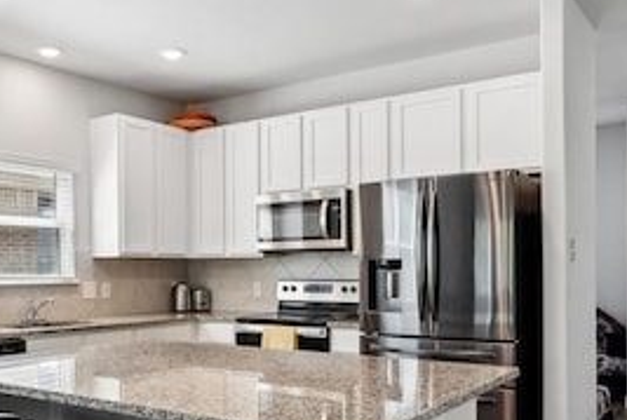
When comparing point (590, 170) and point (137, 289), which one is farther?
point (137, 289)

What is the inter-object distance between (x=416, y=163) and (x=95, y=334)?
231 cm

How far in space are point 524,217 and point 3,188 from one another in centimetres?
324

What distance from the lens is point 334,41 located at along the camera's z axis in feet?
15.3

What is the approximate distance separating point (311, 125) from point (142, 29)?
4.58ft

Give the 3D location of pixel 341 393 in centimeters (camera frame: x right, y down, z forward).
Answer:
(7, 51, 198)

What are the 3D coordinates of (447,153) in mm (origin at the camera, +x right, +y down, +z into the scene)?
(795, -329, 4562)

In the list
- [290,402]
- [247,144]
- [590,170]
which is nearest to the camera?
[290,402]

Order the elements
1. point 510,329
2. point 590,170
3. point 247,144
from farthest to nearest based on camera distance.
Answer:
point 247,144 > point 590,170 > point 510,329

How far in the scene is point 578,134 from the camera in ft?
14.0

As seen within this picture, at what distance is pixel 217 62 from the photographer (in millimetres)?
5017

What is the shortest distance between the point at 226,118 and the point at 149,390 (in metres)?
4.29

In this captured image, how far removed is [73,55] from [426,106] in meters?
2.30

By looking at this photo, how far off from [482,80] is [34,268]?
3.21 m

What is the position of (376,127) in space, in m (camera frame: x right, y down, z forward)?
(0.39, -0.52, 4.83)

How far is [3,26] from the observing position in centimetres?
409

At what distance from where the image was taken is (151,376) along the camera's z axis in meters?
2.22

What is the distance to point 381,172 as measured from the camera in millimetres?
4782

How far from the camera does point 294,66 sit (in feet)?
17.1

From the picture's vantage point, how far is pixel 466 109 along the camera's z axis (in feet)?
14.8

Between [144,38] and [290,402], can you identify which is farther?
[144,38]

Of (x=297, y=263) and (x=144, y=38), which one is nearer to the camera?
(x=144, y=38)

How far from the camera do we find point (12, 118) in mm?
4644
